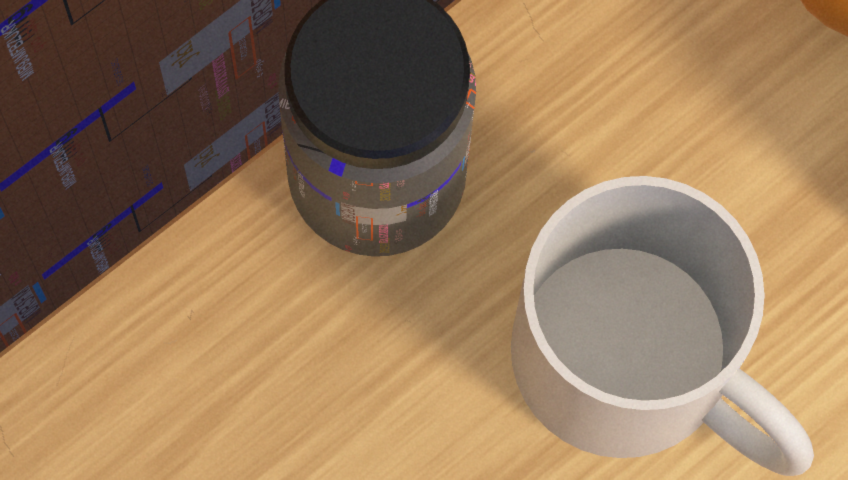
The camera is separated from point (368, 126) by 81.9 cm.
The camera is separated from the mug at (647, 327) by 92.0 cm.
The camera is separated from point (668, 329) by 92.0 cm.
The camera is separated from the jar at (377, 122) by 82.0 cm.
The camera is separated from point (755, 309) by 84.1 cm.
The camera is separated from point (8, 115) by 122.4 cm.
